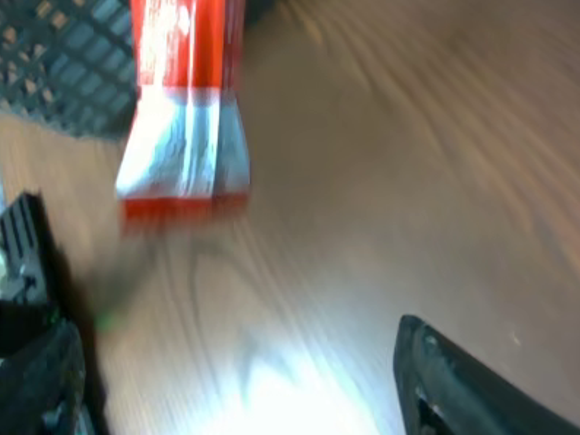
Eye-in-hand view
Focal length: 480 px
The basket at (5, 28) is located 40.2 centimetres from the end effector's fingertips.
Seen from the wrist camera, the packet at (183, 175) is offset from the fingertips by 1.1 centimetres left.
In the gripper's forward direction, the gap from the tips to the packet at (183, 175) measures 3.0 centimetres.
